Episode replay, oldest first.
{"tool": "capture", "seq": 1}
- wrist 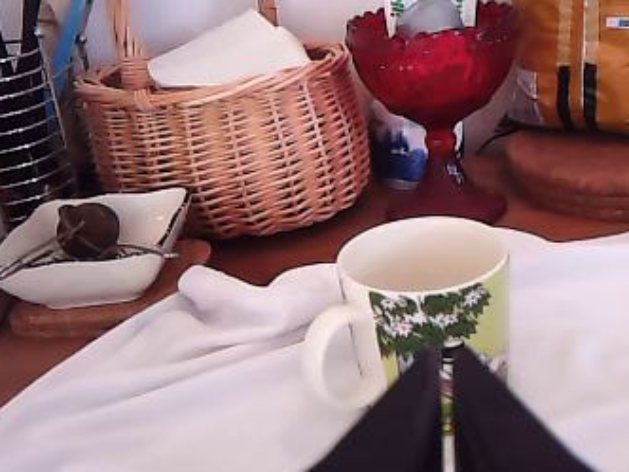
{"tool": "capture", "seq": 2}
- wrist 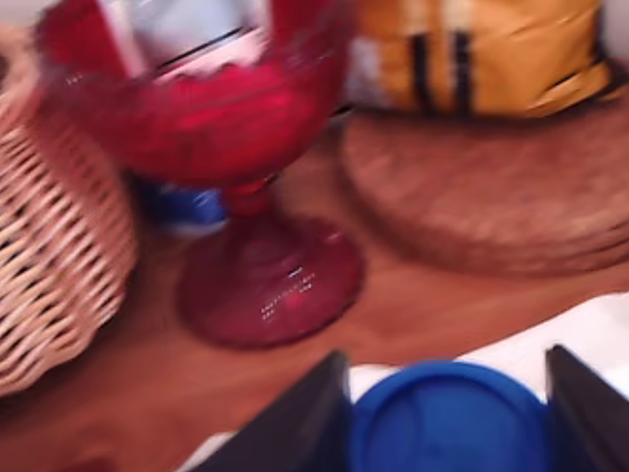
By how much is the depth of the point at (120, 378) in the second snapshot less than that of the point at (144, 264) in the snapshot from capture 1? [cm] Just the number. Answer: 14.4
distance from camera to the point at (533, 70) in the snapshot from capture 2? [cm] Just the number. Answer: 47.5
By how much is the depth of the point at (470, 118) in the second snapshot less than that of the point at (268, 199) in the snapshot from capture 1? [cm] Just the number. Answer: 16.7
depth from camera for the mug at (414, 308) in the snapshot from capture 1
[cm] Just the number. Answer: 35.3
